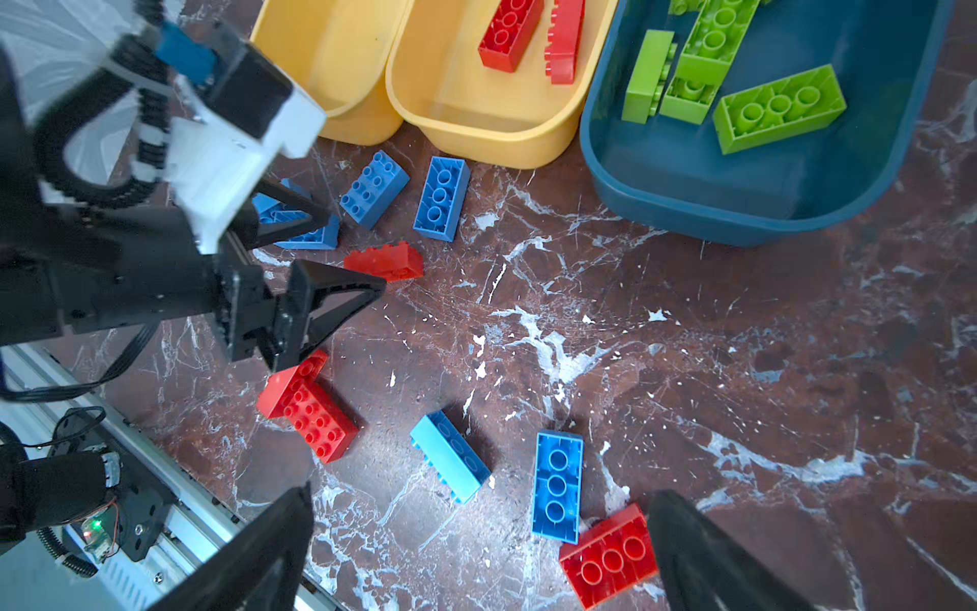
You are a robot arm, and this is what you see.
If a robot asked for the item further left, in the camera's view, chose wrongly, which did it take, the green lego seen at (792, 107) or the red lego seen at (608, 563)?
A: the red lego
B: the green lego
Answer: B
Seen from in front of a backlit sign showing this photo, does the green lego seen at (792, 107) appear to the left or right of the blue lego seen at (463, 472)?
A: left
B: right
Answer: B
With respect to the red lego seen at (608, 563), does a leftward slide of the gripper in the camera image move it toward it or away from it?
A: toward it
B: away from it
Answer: B
